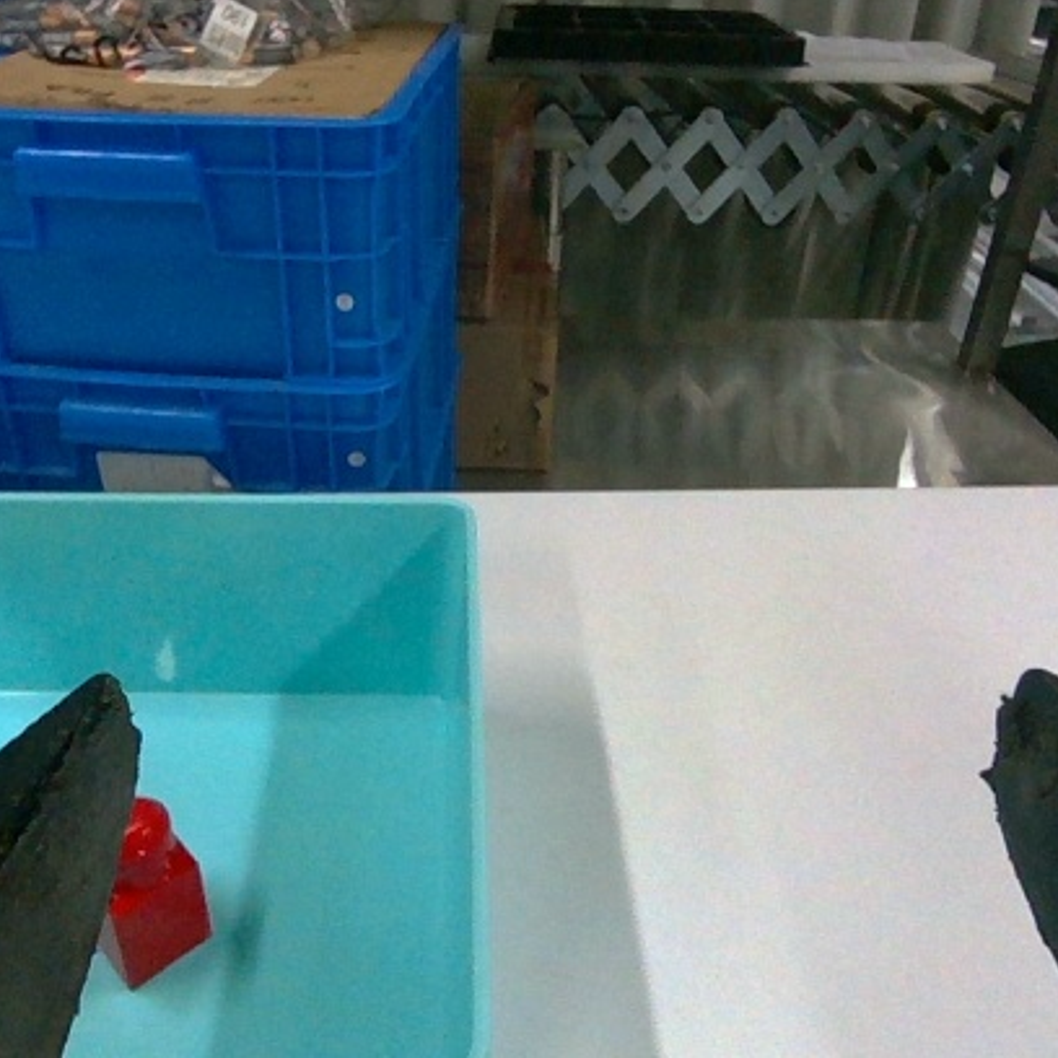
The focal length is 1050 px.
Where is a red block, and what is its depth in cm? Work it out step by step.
Position in the image: (159, 898)
Edges: (145, 982), (178, 835)
Apparent size = √((178 − 145)² + (982 − 835)²) = 151 px
Physical size ≈ 5.0 cm
Distance = focal length × physical size / apparent size = 1050 × 5.0 / 151 = 34.8 cm
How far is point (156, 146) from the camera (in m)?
0.58
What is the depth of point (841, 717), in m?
0.47
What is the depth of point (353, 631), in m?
0.45
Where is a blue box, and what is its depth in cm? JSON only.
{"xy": [390, 589], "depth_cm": 43.8}
